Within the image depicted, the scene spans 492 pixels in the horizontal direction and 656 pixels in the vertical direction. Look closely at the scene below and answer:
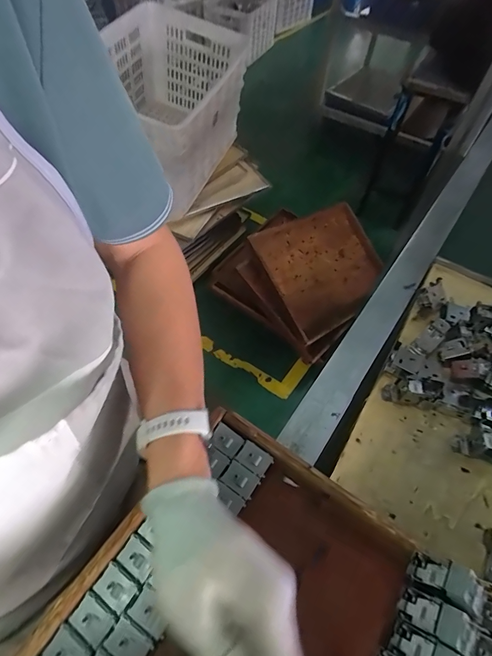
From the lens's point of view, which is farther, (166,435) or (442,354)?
(442,354)

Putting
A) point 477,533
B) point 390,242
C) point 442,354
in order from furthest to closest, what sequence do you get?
point 390,242
point 442,354
point 477,533

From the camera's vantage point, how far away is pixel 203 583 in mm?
204

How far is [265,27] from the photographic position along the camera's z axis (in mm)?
2192

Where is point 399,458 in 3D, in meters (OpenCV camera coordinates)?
(0.171, 0.146, 0.407)

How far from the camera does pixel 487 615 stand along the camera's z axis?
26.9 cm

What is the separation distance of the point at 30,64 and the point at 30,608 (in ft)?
1.26

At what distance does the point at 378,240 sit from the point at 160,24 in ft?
3.51

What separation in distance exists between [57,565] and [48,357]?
0.18m

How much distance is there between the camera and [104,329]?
0.24m

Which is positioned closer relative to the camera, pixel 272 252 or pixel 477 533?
pixel 477 533

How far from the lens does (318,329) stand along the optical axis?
3.844ft

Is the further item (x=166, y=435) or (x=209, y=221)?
(x=209, y=221)

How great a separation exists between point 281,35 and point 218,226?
62.34 inches

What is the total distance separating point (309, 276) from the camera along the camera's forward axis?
50.72 inches

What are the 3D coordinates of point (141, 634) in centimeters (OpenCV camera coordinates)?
(-7.7, 22.6, 26.9)

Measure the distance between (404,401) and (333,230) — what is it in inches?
41.50

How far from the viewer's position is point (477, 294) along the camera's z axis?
558 millimetres

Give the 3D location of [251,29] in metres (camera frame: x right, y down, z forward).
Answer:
(0.030, -1.722, 2.102)

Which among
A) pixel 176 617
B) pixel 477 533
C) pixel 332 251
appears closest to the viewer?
pixel 176 617

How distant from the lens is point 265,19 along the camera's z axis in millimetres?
2198

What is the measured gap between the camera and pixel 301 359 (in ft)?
3.82

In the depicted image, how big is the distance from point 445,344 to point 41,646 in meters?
0.49
